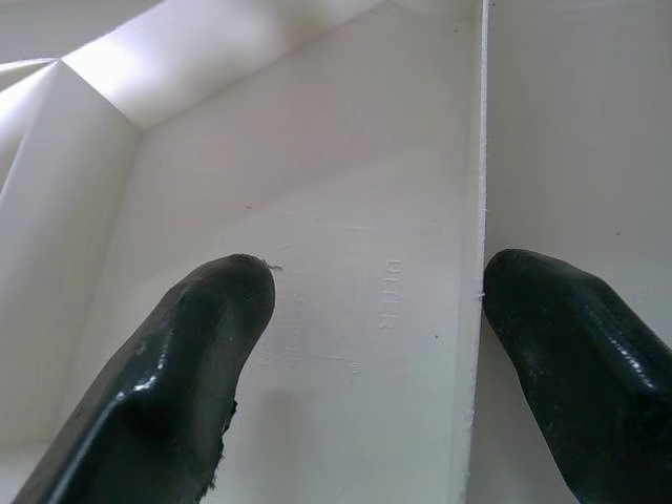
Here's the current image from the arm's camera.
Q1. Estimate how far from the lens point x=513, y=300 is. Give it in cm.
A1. 8.5 centimetres

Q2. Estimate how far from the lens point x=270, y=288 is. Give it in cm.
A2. 10.3 centimetres

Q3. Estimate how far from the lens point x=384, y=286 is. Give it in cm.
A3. 12.0 centimetres

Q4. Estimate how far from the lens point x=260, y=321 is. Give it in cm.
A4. 9.8 centimetres

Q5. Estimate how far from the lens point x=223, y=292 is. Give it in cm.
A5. 7.7 centimetres

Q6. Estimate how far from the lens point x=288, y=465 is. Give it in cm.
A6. 10.5 centimetres

